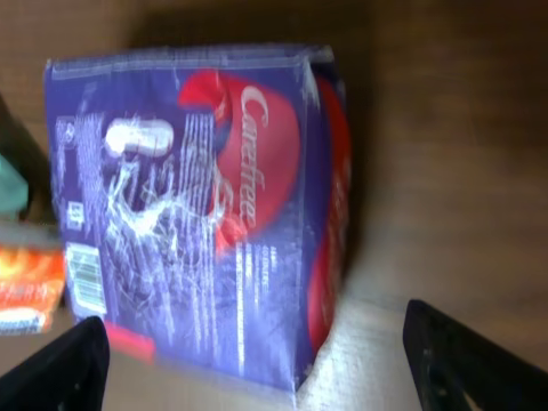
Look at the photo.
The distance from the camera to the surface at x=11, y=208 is 21 centimetres.
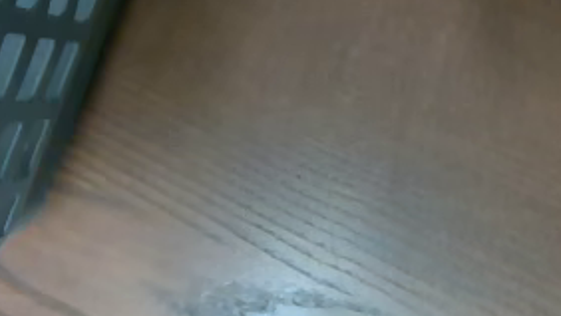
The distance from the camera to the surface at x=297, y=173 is 34 centimetres.
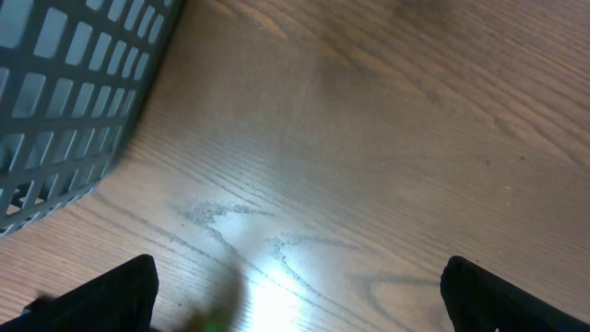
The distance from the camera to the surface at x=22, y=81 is 15 centimetres.
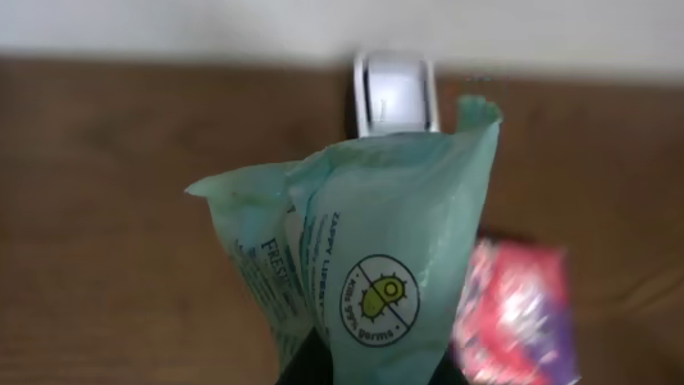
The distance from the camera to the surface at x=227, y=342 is 38 centimetres.
